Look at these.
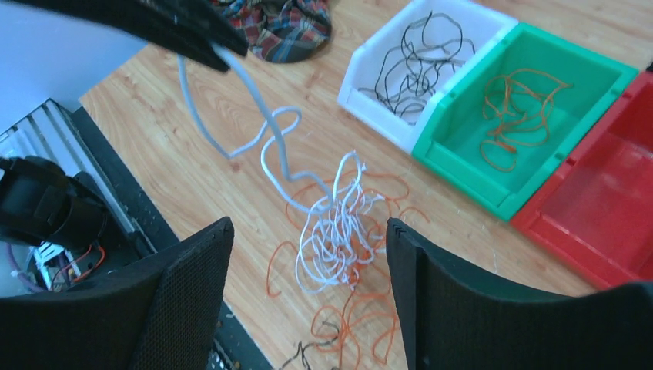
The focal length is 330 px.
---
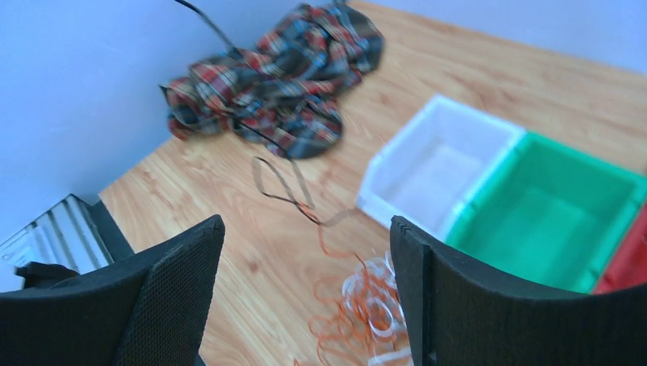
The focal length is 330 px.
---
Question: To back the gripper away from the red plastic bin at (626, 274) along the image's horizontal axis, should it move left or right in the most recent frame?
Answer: left

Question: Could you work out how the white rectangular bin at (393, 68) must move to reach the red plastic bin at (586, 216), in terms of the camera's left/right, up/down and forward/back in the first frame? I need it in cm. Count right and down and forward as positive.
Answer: 17.8, 18.2, -9.6

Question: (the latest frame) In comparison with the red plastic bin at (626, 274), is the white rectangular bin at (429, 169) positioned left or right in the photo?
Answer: left

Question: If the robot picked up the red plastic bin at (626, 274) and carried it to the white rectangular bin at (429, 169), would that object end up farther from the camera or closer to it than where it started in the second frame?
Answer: farther

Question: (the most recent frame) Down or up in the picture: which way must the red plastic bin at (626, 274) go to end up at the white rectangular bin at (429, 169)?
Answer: up

